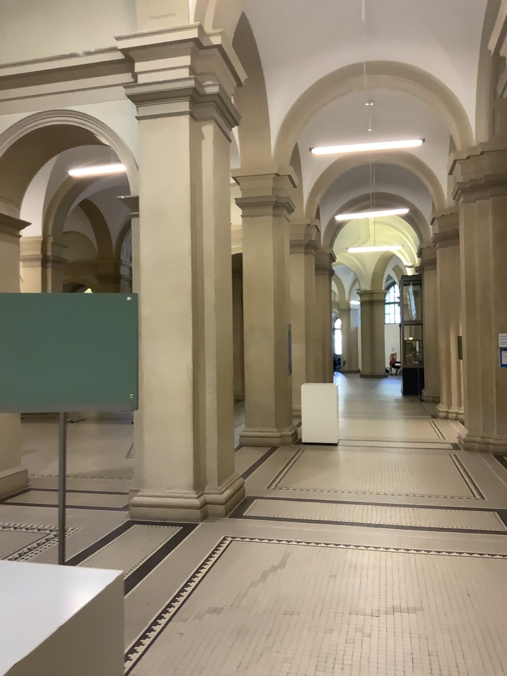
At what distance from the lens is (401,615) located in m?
3.38

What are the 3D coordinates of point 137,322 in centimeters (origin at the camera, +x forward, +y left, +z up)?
(200, 41, 3)

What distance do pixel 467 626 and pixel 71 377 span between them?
2.76 metres

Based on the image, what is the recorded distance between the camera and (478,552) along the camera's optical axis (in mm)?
4367

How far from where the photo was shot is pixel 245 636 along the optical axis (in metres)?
3.15

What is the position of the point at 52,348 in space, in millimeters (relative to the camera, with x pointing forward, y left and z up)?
(1922, 679, -61)

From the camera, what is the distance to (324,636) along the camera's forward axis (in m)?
3.14

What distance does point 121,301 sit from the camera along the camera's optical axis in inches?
76.7

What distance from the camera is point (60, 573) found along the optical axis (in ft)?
4.99

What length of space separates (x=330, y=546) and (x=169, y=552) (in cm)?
127

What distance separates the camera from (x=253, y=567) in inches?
162

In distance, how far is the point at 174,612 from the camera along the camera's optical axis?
3434 millimetres

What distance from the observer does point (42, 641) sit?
1229 mm

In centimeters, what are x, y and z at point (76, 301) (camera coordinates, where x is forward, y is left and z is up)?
(193, 60, 10)
